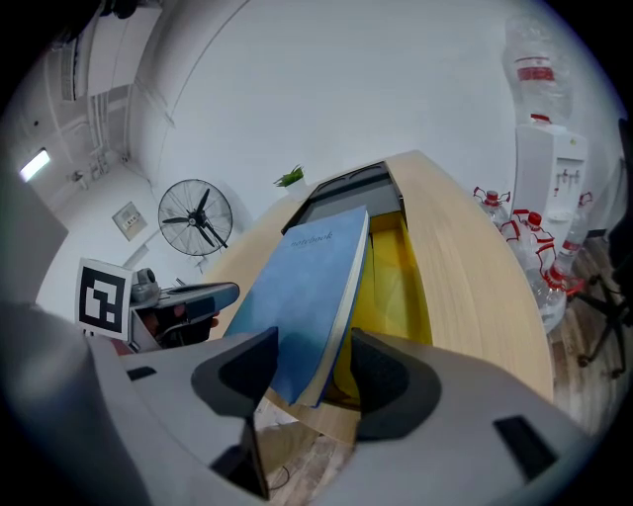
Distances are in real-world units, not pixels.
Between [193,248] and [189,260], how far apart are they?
151.6 centimetres

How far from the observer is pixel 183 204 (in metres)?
1.07

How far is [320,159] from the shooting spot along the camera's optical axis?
81.4 cm

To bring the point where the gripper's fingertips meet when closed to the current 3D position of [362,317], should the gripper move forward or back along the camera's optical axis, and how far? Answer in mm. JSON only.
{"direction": "forward", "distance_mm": 49}

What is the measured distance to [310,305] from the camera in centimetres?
12.4

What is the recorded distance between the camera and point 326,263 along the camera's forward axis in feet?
0.48

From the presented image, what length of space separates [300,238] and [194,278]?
3224 millimetres

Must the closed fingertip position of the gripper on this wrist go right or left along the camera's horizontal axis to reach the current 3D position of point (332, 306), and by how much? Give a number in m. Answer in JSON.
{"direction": "right", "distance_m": 0.020}

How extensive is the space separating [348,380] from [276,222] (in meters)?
0.61

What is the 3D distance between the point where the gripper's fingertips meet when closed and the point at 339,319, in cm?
2.5

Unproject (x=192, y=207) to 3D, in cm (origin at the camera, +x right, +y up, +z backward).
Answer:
(-115.9, 46.1, -113.0)

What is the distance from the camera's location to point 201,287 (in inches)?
6.72

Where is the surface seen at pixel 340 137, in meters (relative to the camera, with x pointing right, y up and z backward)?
(0.136, 0.649, -0.687)

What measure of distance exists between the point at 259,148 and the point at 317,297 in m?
1.15

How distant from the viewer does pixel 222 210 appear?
125.2 centimetres

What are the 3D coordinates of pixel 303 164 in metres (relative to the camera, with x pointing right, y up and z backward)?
(-0.082, 0.590, -0.871)

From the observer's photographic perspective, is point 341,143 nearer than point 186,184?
Yes

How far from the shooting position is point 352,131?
0.65 meters

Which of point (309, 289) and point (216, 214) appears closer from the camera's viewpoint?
point (309, 289)

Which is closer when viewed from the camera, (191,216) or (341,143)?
(341,143)

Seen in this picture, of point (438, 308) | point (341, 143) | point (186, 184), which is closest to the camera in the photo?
point (438, 308)

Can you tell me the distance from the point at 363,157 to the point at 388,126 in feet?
0.70

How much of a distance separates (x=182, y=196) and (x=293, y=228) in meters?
1.51

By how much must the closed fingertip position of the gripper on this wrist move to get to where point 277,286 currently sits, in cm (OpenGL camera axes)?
(-3.7, 1.8, -6.1)

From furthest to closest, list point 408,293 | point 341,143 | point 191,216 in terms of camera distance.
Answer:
point 191,216, point 341,143, point 408,293

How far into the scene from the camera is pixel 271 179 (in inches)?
40.34

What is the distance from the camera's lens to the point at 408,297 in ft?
0.47
